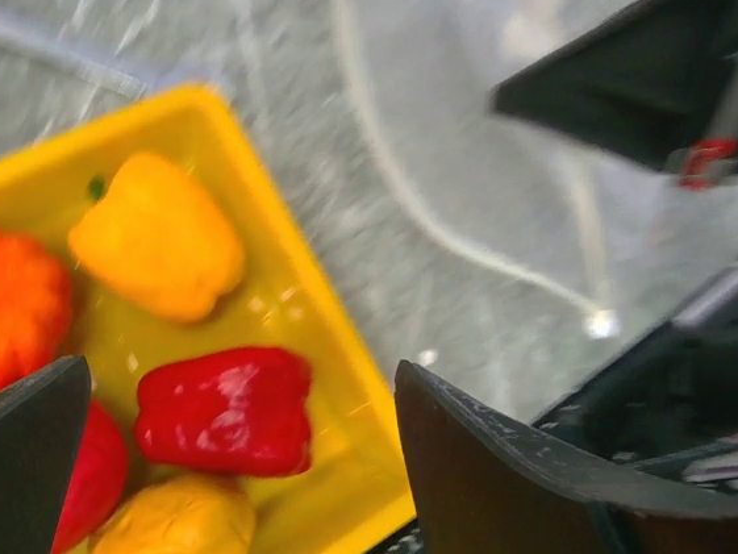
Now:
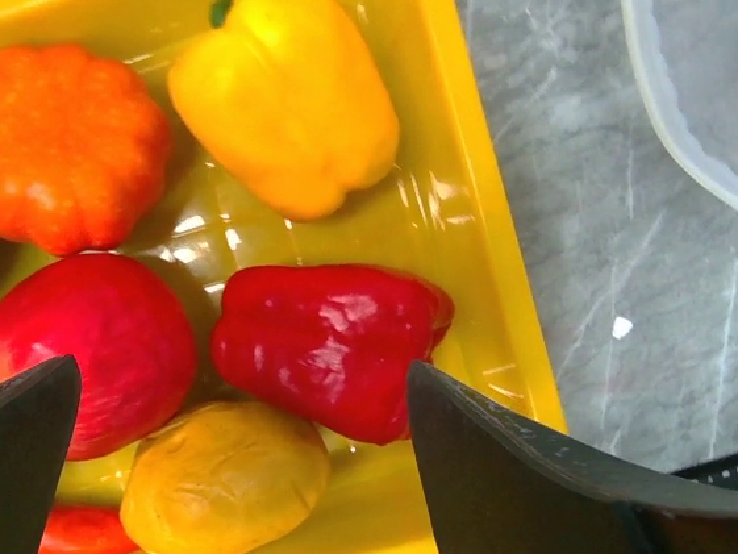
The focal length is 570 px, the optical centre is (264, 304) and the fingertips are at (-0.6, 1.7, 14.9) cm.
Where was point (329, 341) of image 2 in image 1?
[231, 404]
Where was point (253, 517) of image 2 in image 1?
out of view
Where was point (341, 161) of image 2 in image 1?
[208, 275]
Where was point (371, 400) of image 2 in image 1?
[273, 439]
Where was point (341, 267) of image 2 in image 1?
[224, 351]
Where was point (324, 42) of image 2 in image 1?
[179, 197]
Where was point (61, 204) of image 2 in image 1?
out of view
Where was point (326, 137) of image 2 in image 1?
[195, 260]
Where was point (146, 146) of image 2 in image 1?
[56, 292]
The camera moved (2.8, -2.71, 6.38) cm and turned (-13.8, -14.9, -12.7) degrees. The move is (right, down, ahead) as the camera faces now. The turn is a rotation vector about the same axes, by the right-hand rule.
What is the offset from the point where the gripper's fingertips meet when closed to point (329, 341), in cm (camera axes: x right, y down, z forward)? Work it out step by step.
Same point in image 1: (231, 404)
Lens distortion: small
With the camera's turn undone = (231, 404) rotated by (13.8, 14.9, 12.7) degrees = (374, 273)
Shift in y = 273 − 341 = -68 px
Pixels from centre = 273 − 304 = -31 px
Depth = (focal length × move down − pixels from centre × move ahead) / shift = (570 × (-2.71) − (-31) × 6.38) / (-68) = (-1544.7 − (-197.78)) / (-68) = -1346.92 / (-68) = 19.8 cm
Right of the camera = (x − centre x) × depth / focal length = (329 − 264) × 19.8 / 570 = 2.3 cm
Down from the camera = (y − centre y) × depth / focal length = (341 − 304) × 19.8 / 570 = 1.3 cm
From the fingertips = (right, down, depth) − fingertips = (2.3, 1.3, 19.8) − (-0.6, 1.7, 14.9) = (2.9, -0.4, 4.9) cm
If I closed now, would that point be between the fingertips? no
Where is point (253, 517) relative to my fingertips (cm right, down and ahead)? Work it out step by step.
Same point in image 1: out of view, so can't triangulate
Depth ≈ 20.7 cm
Right of the camera = (x − centre x) × depth / focal length = (253 − 264) × 20.7 / 570 = -0.4 cm
Down from the camera = (y − centre y) × depth / focal length = (517 − 304) × 20.7 / 570 = 7.7 cm
From the fingertips = (right, down, depth) − fingertips = (-0.4, 7.7, 20.7) − (-0.6, 1.7, 14.9) = (0.2, 6.0, 5.8) cm
If I closed now, would that point be between the fingertips? no
